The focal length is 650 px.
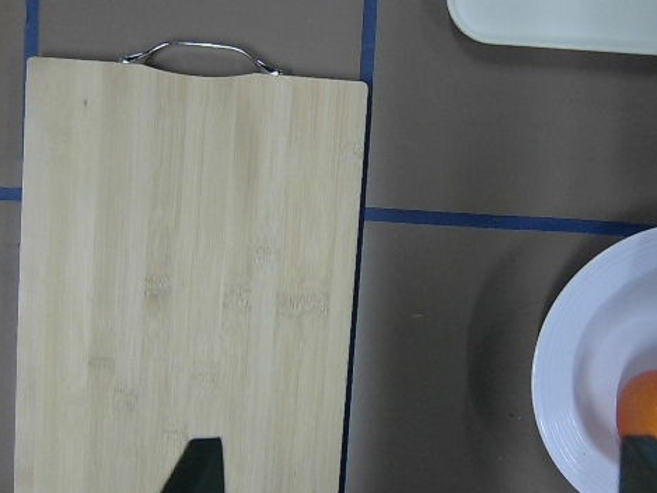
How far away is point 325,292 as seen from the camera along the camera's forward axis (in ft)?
1.565

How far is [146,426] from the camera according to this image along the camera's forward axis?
498 mm

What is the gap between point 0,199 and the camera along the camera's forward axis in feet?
1.614

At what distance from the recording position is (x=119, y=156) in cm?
47.2

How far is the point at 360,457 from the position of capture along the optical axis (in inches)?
19.89

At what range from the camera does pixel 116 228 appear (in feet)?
1.571

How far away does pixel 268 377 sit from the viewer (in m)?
0.488

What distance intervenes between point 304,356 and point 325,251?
0.262 ft

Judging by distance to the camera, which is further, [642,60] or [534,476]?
[534,476]

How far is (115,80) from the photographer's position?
46.5 centimetres

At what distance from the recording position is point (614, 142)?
0.464 m

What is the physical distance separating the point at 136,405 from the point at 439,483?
23.7 cm

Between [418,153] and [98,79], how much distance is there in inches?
9.21

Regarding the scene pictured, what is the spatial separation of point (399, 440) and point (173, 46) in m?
0.338

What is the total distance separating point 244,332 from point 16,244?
18.2cm

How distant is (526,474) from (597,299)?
0.152 meters

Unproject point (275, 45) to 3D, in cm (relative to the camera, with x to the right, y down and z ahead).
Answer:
(-3.8, -14.5, 46.7)

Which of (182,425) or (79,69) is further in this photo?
(182,425)

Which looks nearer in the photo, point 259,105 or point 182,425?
point 259,105

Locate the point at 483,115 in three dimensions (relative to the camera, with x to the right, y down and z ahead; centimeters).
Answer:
(11.4, -9.6, 46.6)

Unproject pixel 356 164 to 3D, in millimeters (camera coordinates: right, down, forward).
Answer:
(20, -59, 464)
